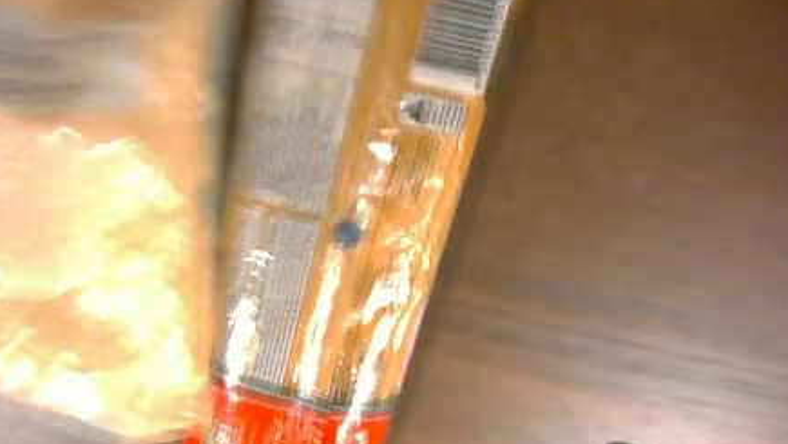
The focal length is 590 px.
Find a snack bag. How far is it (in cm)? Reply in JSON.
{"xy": [379, 19], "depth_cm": 19.0}
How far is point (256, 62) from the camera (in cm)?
20.5
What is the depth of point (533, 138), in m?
0.23
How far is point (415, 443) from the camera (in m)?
0.29
